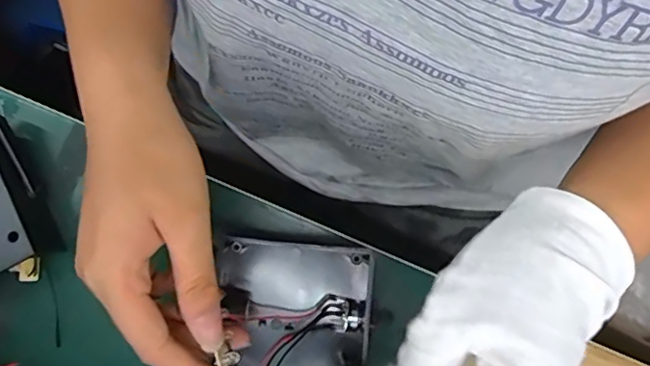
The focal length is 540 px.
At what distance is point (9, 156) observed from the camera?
31.0 cm

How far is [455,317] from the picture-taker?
21.7 centimetres

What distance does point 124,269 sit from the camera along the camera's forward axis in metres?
0.228

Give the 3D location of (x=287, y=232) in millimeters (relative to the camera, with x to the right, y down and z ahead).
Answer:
(-24, 31, 342)

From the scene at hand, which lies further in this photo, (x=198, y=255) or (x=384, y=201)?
(x=384, y=201)

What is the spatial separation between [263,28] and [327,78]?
0.140 ft

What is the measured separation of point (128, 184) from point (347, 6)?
118 millimetres

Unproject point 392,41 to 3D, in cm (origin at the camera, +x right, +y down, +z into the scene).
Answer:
(2.8, -5.9, 22.7)

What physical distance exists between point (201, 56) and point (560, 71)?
0.782ft

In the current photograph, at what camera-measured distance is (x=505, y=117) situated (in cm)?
24.2

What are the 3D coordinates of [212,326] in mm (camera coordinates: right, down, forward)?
(-51, 64, 248)

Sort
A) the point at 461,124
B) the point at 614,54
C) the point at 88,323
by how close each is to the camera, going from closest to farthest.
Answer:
the point at 614,54
the point at 461,124
the point at 88,323

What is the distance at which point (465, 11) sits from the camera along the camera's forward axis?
204mm

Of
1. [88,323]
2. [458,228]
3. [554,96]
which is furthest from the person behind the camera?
[458,228]

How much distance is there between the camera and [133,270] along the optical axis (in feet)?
0.754

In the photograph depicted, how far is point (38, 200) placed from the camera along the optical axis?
32.3 cm

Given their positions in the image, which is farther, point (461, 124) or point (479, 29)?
point (461, 124)

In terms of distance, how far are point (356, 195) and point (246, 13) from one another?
270 mm

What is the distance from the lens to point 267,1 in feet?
0.768

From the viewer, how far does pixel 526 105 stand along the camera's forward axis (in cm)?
23.2

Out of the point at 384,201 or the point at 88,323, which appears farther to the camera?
the point at 384,201

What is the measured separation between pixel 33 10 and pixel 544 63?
42.04 inches

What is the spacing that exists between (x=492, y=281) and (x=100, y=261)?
15.9 cm
